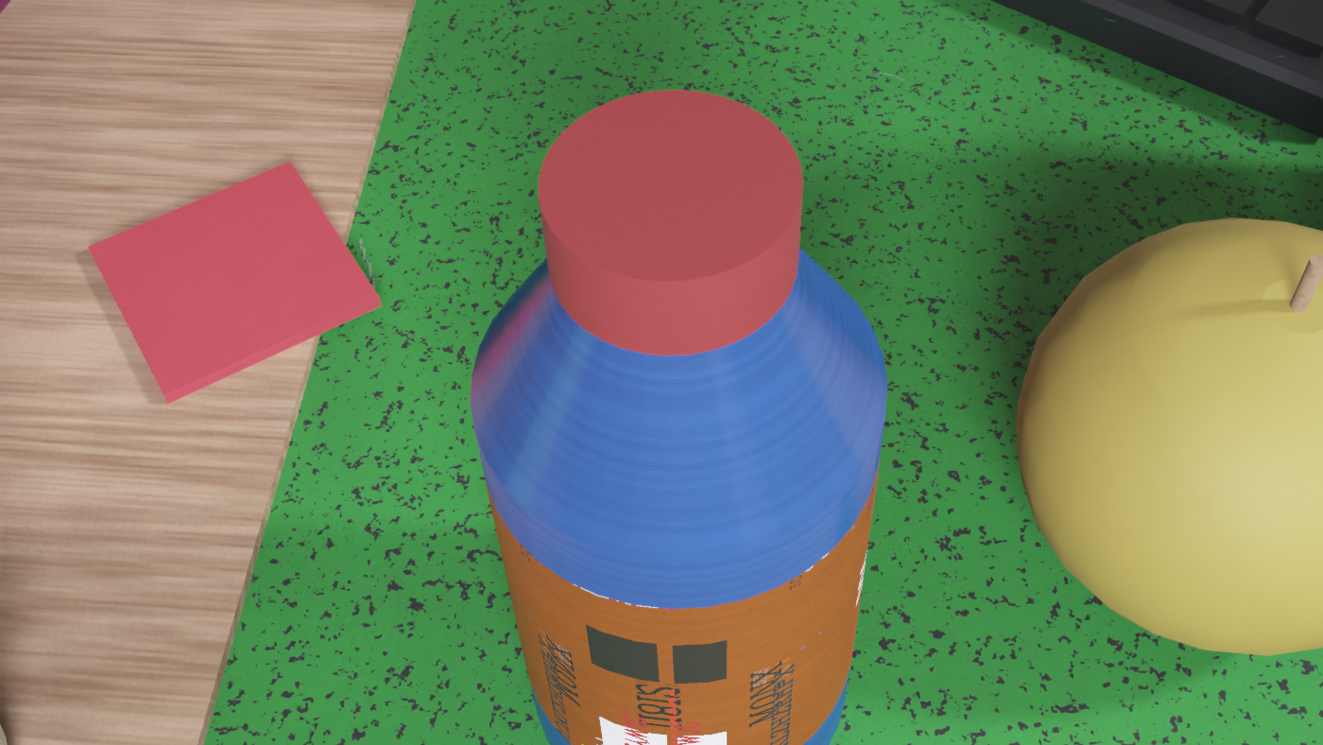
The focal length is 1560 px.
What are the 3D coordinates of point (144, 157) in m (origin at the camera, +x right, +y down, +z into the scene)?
(-0.117, -0.049, 0.352)

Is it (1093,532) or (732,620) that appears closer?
(732,620)

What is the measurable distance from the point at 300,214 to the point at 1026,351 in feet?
0.512

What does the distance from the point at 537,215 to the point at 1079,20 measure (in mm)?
136

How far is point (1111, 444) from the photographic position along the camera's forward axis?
23.7 cm

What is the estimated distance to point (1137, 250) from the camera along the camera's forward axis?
0.255 m

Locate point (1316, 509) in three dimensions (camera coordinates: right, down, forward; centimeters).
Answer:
(9.5, 2.0, 22.5)

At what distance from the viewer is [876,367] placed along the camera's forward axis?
20.3 cm

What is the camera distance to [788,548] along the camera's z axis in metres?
0.194

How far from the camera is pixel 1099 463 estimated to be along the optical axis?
23.9 centimetres

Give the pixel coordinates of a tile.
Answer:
(231, 280)

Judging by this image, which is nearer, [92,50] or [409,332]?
[409,332]

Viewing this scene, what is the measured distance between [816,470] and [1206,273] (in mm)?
86

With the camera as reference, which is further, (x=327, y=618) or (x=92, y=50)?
(x=92, y=50)

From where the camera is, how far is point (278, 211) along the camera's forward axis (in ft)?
1.103

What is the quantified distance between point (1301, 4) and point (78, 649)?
11.39 inches

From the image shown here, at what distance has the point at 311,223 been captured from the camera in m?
0.334

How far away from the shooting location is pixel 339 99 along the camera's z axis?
36.1 cm
